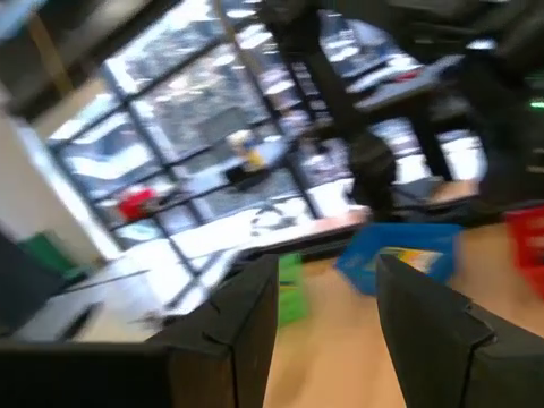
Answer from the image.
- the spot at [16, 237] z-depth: 398.4 centimetres.
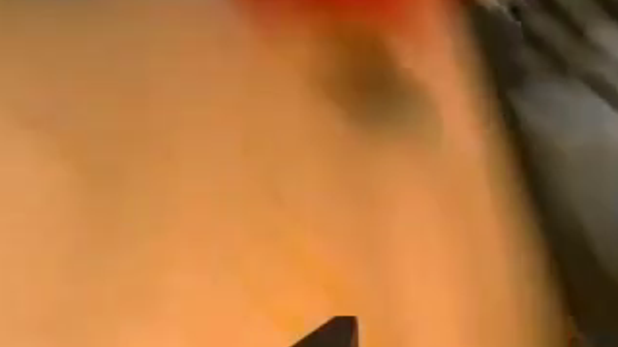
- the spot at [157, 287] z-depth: 28.5 centimetres.
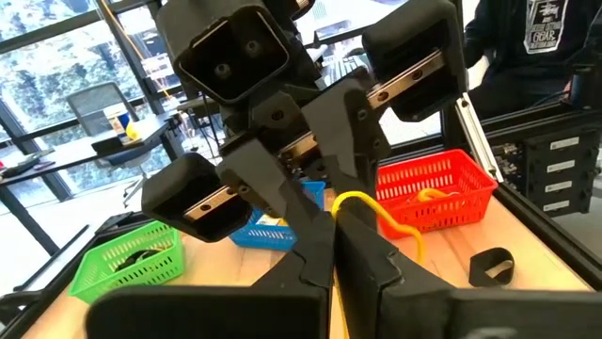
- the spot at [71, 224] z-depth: 283.3 centimetres.
